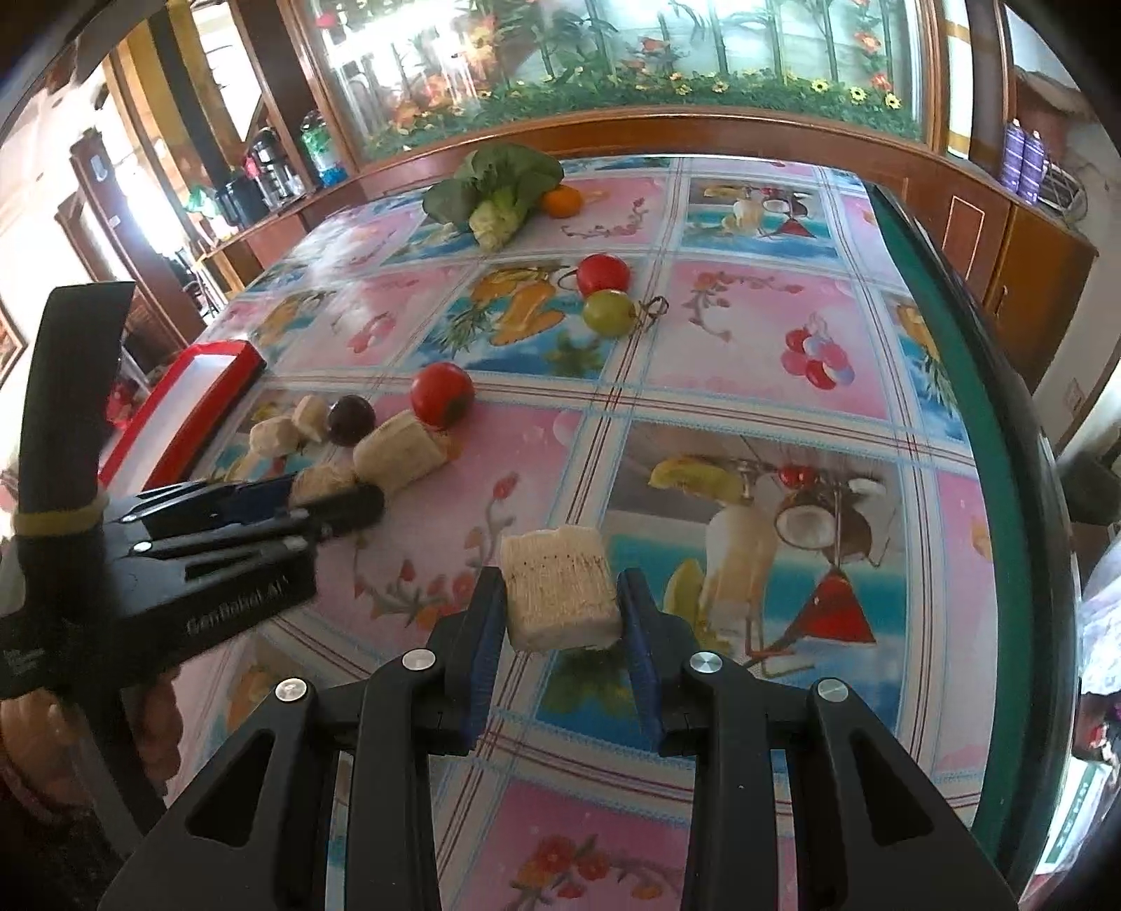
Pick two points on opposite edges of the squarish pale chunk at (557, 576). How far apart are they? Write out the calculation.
Physical size ~ 3.2 cm
Opposite edges: (551, 529), (567, 650)
Size in the image = sqrt((567 - 551)**2 + (650 - 529)**2) = 122 px
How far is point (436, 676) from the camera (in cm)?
7.0
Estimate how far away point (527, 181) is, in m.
0.30
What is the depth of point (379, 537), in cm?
17.7
